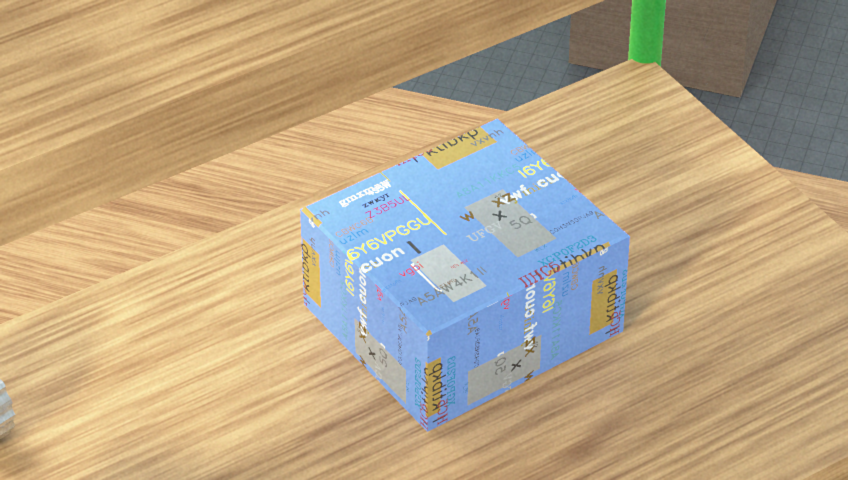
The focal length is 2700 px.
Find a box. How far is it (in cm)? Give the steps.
Location: (463, 272)
Opposite edges: (335, 335), (592, 203)
Apparent size = sqrt((592 - 335)**2 + (335 - 203)**2) = 289 px
Real size ~ 7.8 cm
Depth = focal length * real size / apparent size = 2700 * 7.8 / 289 = 72.9 cm
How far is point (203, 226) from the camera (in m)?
1.085
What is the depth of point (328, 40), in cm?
50.0
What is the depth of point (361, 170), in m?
1.111
